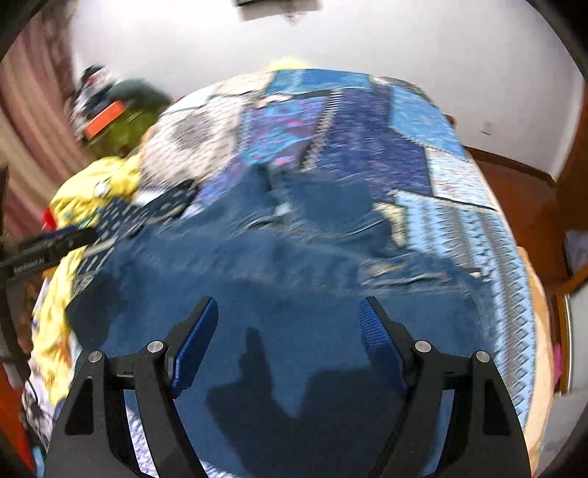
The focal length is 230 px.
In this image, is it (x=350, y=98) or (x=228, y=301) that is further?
(x=350, y=98)

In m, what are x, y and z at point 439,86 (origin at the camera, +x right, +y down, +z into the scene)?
(0.856, -0.874, 0.818)

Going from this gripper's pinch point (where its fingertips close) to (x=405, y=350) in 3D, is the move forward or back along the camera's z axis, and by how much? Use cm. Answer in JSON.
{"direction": "back", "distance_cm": 6.2}

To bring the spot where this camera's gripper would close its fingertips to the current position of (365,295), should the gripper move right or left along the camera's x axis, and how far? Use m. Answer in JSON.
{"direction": "right", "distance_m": 0.065}

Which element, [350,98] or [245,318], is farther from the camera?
[350,98]

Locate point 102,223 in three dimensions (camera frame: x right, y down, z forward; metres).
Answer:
(-0.361, -0.039, 0.337)

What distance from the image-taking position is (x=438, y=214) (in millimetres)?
266

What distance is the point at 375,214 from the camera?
22.3cm

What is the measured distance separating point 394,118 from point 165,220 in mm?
475

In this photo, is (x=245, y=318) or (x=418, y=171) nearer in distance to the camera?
(x=245, y=318)

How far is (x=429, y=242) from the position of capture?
0.239 metres

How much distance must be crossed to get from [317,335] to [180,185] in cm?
38.6

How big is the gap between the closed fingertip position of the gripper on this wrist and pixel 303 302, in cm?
5.8

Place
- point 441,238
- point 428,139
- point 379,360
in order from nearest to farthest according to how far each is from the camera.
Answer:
point 379,360 < point 441,238 < point 428,139

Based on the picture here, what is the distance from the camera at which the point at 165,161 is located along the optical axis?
0.428 meters

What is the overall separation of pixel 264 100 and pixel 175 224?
346mm

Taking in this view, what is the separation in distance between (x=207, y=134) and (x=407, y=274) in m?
0.457

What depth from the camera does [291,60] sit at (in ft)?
3.092

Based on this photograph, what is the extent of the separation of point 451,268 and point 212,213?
0.894 feet

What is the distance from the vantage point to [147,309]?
8.47 inches

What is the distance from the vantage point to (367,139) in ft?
1.117

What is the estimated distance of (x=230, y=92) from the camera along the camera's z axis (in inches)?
17.87

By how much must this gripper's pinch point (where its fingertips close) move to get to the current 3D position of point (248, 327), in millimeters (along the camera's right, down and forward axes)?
(-33, 35, 53)

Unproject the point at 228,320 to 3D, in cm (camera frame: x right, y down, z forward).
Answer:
(-5.1, 6.8, 18.9)

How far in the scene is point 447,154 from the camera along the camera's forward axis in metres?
0.345

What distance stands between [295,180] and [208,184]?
0.219 m

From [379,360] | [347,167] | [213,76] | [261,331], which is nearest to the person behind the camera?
[379,360]
